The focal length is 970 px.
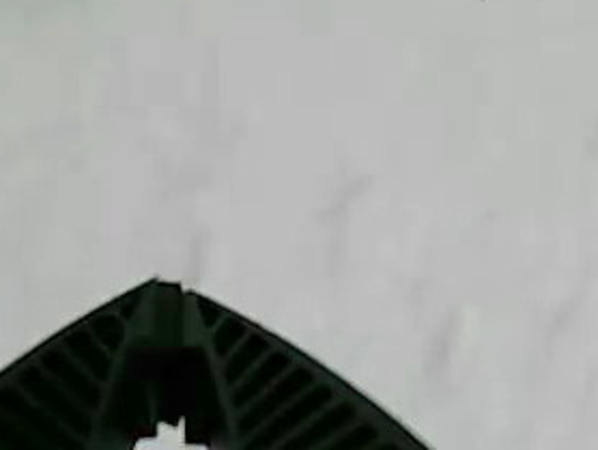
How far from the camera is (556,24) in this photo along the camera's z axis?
0.179 m

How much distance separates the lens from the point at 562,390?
0.203 meters

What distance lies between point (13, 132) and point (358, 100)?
63 mm

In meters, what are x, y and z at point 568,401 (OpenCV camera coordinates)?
(0.054, 0.035, 0.204)

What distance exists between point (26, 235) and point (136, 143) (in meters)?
0.027

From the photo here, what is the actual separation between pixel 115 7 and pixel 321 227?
0.056 metres

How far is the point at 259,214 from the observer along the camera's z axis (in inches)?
7.16

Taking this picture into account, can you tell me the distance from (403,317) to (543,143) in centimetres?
4.3

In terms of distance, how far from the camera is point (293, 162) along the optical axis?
18.0 cm

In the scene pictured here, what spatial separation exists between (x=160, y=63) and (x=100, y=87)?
0.012 m

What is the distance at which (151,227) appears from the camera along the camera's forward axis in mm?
180

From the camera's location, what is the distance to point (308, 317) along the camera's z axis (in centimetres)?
19.0

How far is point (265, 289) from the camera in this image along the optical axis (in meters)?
0.187

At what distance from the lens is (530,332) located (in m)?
0.198

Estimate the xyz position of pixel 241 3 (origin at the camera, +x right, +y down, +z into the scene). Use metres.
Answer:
(-0.010, -0.039, 0.169)

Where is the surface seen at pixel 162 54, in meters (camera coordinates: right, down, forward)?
(-0.024, -0.030, 0.170)

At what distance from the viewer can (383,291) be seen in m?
0.190
